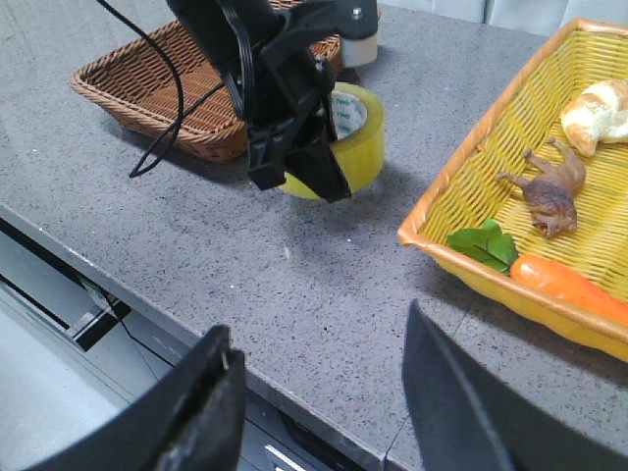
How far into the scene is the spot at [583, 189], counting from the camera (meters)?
Somewhere near 0.460 m.

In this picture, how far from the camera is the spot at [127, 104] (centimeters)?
Looks like 51.5 cm.

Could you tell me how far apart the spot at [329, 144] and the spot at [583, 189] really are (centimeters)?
Somewhere around 25.4 cm.

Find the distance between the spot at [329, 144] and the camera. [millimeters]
Close to 391 mm.

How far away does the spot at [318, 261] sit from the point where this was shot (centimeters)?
Maybe 43.0 cm.

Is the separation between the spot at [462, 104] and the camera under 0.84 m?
Yep

